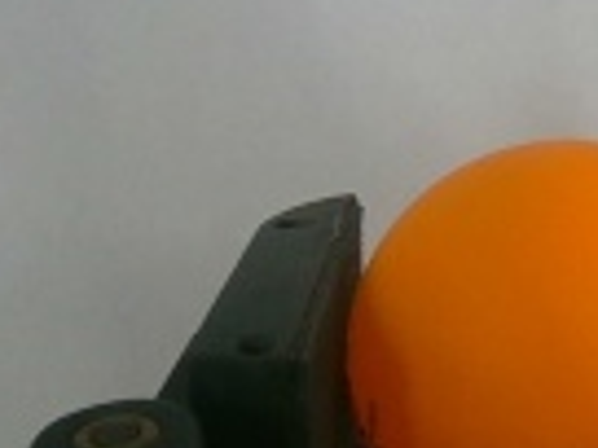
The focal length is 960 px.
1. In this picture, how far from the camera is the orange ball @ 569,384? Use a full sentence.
From the viewpoint of this photo, the orange ball @ 569,384 is 2.9in away.
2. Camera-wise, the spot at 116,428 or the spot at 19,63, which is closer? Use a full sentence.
Of the spot at 116,428 and the spot at 19,63, the lower depth value goes to the spot at 116,428.
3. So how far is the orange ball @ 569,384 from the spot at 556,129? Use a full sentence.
As the crow flies, the orange ball @ 569,384 to the spot at 556,129 is 3.1in.
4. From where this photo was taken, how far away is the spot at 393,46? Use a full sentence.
From where the picture was taken, the spot at 393,46 is about 5.9in away.
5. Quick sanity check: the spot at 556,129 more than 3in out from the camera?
Yep
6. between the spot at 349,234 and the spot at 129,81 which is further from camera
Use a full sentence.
Given the spot at 349,234 and the spot at 129,81, the farther one from the lens is the spot at 129,81.
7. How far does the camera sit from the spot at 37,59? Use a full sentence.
Relative to the camera, the spot at 37,59 sits at a depth of 6.2in.
